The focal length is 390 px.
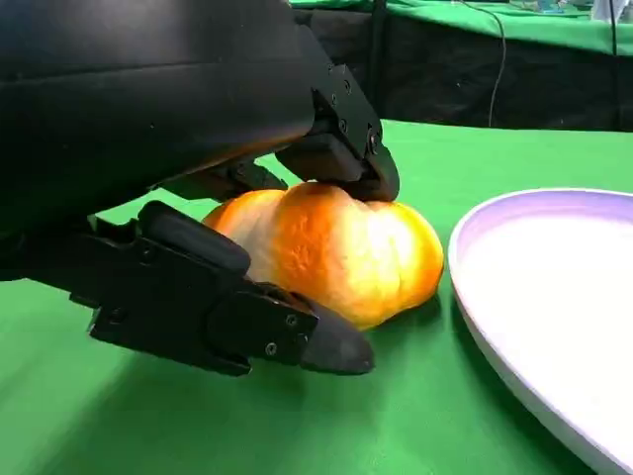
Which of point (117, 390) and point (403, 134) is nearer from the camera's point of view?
point (117, 390)

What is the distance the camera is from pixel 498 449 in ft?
0.40

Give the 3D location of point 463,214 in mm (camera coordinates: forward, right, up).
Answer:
(256, 93, 16)

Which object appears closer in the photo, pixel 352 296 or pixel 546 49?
pixel 352 296

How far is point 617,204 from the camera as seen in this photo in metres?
0.22

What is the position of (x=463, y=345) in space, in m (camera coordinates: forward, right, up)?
(0.158, 0.057, -0.044)

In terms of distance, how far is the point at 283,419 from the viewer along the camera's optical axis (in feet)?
0.42

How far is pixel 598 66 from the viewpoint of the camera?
0.69m

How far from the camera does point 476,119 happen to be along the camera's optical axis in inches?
29.90

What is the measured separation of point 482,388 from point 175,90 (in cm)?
13.8

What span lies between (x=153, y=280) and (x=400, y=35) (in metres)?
0.78

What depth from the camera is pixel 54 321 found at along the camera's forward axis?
0.546 ft

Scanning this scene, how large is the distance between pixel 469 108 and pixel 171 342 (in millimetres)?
792

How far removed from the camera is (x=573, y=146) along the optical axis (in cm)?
37.9

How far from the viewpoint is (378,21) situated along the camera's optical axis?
708 mm

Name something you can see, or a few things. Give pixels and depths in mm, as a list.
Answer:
- bread [331, 253]: 128 mm

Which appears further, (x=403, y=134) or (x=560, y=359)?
(x=403, y=134)

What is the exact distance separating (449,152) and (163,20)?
33.1 centimetres
